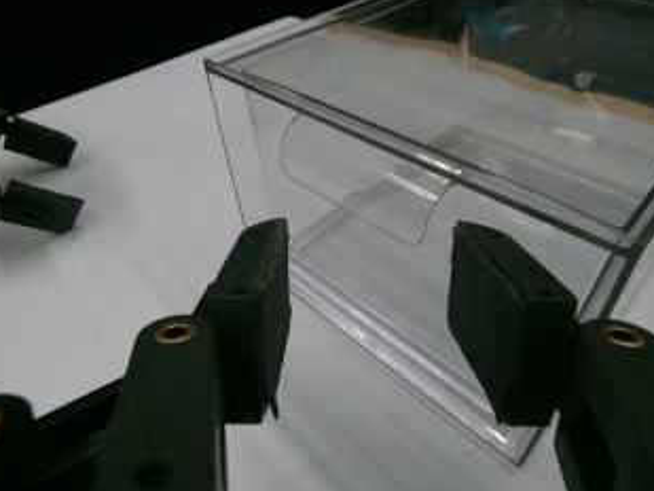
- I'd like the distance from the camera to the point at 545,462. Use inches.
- About 6.7 inches
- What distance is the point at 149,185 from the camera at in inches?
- About 12.5 inches
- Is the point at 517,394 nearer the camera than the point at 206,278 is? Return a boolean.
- True
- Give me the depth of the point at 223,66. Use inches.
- About 6.7 inches
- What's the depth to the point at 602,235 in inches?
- About 3.8 inches
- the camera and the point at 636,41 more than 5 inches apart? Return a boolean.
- True
